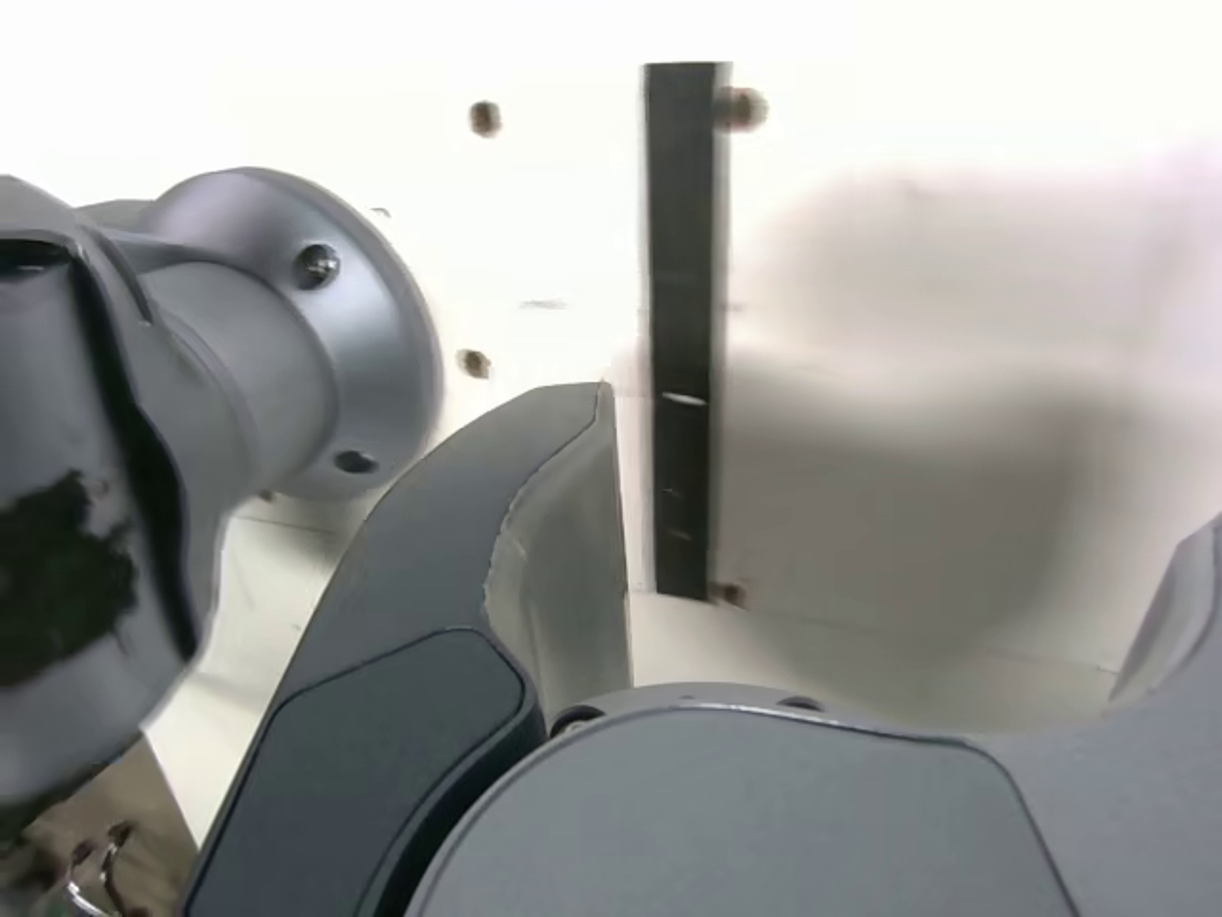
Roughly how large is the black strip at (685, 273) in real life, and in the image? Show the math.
Physical size ≈ 14.8 cm
Opposite edges: (683, 63), (689, 596)
Apparent size = √((689 − 683)² + (596 − 63)²) = 533 px
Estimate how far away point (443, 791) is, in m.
0.061
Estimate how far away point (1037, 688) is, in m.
0.211
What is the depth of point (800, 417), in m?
0.195
